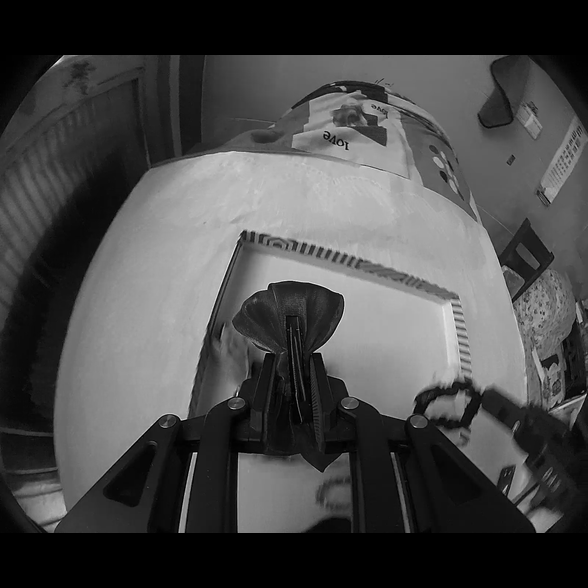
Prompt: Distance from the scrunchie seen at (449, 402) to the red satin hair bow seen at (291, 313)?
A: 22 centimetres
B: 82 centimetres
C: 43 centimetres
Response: A

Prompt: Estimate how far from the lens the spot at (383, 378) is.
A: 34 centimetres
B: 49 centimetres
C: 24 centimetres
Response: C

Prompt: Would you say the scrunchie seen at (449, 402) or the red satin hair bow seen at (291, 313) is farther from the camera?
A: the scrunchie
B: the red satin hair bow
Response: A

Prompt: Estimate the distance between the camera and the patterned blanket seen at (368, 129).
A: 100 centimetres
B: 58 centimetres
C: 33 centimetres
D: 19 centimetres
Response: C

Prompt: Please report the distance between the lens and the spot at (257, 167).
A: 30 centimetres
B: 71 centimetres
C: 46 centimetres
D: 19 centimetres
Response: A

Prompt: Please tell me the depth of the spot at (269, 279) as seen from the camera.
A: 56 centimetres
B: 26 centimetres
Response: B

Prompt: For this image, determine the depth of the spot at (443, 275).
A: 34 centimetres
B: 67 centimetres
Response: A

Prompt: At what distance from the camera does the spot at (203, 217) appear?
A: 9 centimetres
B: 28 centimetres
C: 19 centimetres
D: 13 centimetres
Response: B

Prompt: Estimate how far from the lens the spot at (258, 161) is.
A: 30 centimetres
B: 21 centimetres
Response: A

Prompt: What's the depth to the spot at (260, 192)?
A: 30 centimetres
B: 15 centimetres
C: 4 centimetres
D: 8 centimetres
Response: A

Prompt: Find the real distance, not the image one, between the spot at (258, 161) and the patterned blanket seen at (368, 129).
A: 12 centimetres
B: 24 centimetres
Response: B

